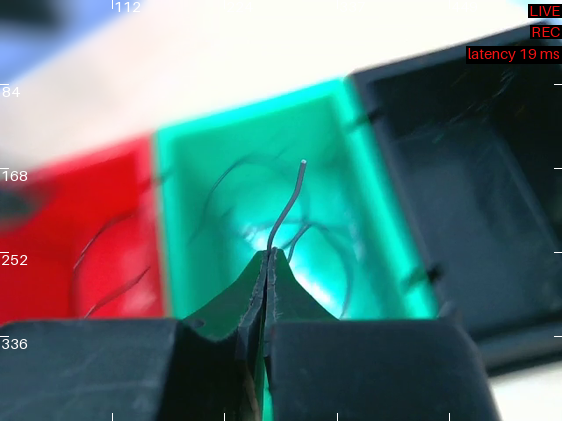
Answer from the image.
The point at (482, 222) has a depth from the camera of 23.9 cm.
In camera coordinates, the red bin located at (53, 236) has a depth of 26.1 cm.
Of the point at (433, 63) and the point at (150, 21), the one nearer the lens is the point at (433, 63).
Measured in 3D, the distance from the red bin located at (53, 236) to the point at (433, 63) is 29.0 cm.
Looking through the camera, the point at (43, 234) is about 25.4 cm away.
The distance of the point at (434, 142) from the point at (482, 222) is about 6.9 cm.
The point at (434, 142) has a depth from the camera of 26.5 cm.
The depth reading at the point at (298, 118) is 21.9 cm.
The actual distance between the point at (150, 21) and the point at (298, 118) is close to 25.6 cm.
